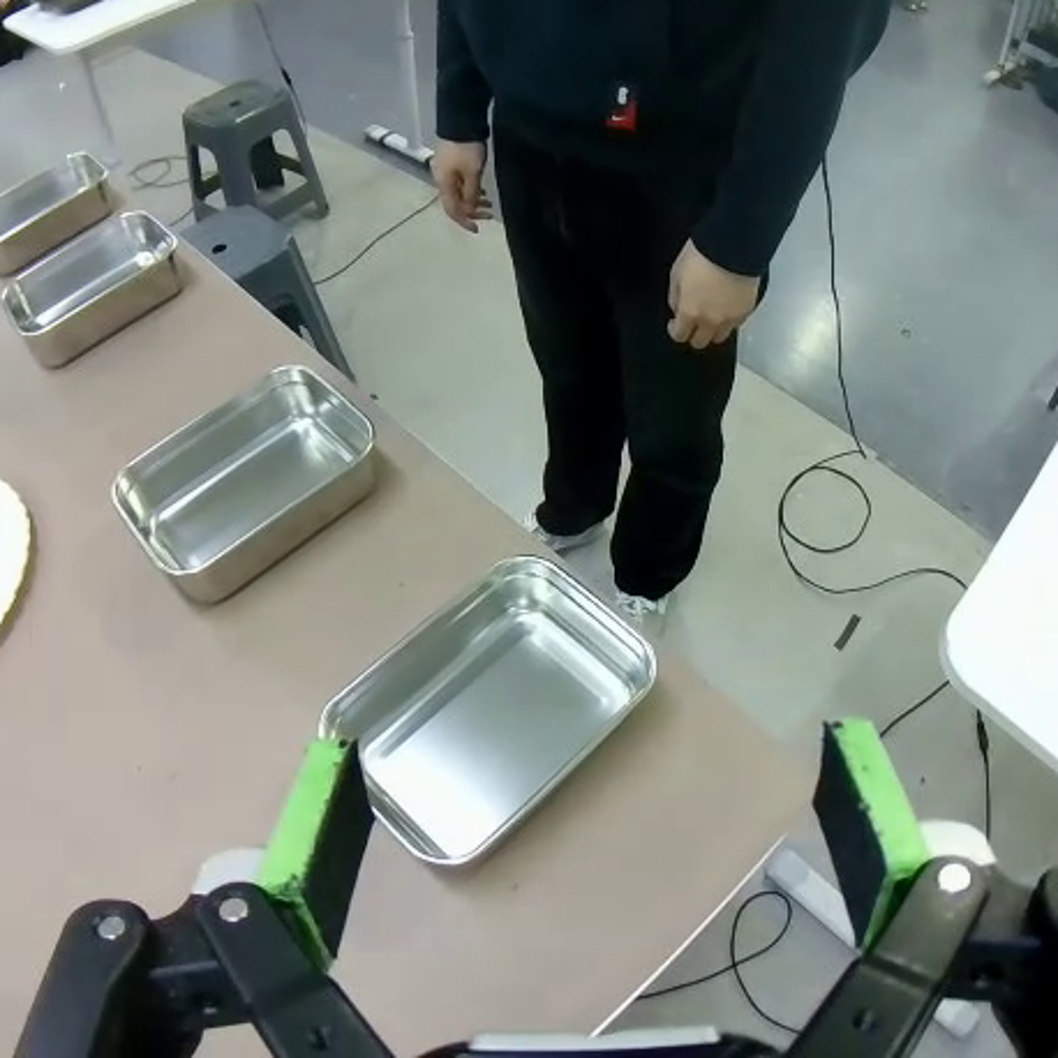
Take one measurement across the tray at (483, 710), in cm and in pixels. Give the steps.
True span ~ 12.8 cm
Edges: (417, 631), (560, 781)
Span in pixels = sqrt((560 - 417)**2 + (781 - 631)**2) = 207 px
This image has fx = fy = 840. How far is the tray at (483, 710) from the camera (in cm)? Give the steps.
Distance = focal length * true span / span in pixels = 840 * 12.8 / 207 = 51.9 cm
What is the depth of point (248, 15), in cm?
353.0
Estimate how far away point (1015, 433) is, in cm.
186.8
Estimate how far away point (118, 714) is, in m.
0.519
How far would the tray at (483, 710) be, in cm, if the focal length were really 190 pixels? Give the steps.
Distance = focal length * true span / span in pixels = 190 * 12.8 / 207 = 11.7 cm
